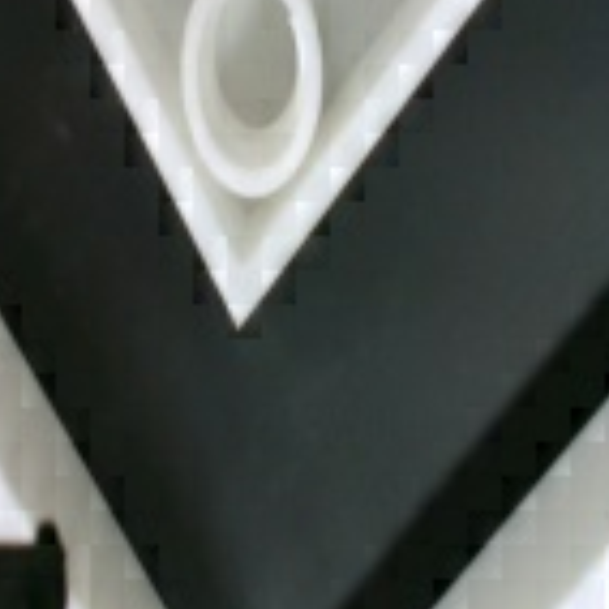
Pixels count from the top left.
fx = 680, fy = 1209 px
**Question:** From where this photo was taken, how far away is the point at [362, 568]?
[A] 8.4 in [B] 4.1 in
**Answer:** [A] 8.4 in

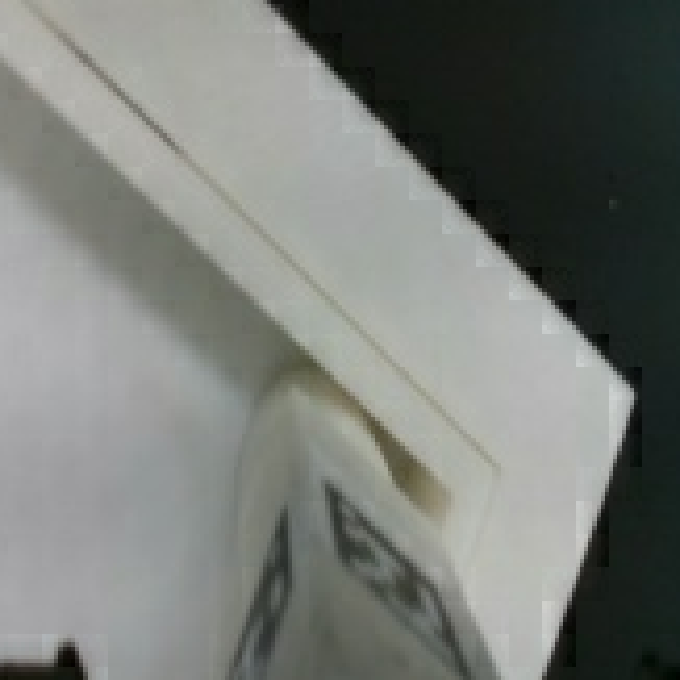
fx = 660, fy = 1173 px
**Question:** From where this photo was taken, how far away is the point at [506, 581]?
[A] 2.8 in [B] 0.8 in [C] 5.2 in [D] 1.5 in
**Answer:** [C] 5.2 in

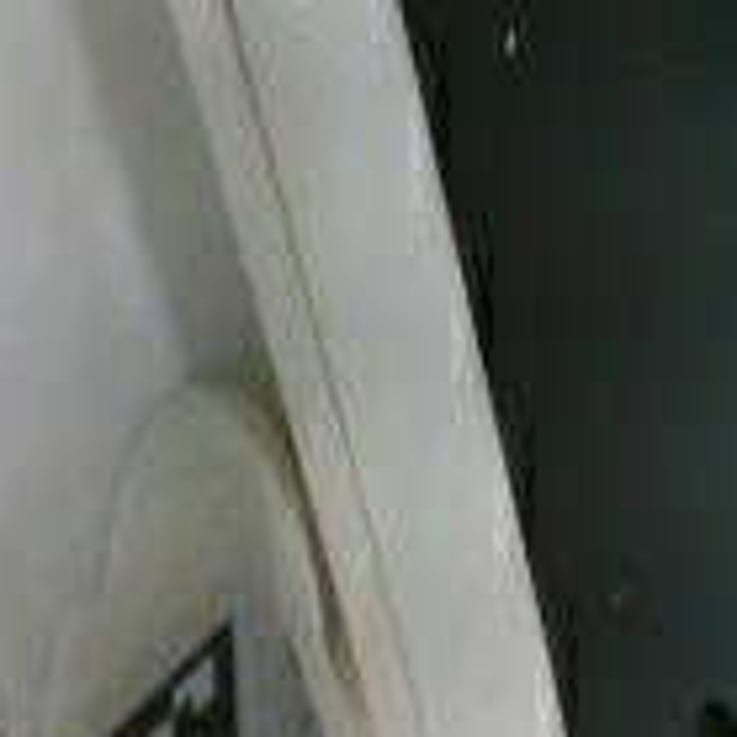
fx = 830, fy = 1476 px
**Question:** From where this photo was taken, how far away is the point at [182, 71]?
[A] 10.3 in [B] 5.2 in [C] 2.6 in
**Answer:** [B] 5.2 in

